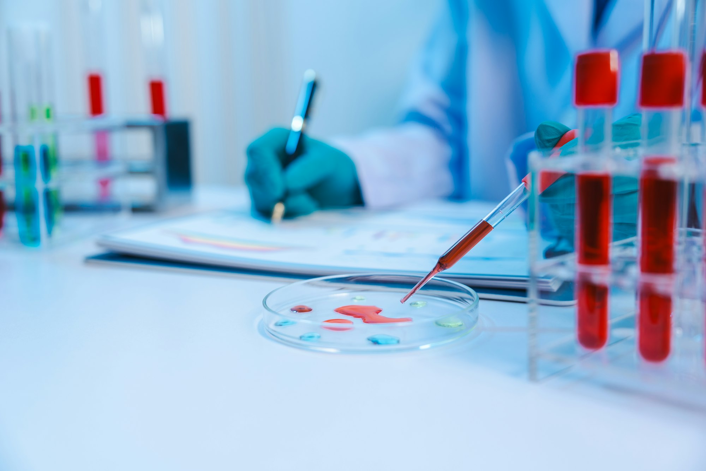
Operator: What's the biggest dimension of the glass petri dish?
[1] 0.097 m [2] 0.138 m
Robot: [1]
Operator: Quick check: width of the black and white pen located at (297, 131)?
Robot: 0.010 m
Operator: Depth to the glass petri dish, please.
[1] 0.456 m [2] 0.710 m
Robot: [1]
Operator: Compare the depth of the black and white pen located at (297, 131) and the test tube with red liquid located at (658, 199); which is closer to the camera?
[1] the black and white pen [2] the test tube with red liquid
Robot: [2]
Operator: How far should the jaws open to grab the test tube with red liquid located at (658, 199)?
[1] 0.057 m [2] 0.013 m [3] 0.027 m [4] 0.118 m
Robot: [2]
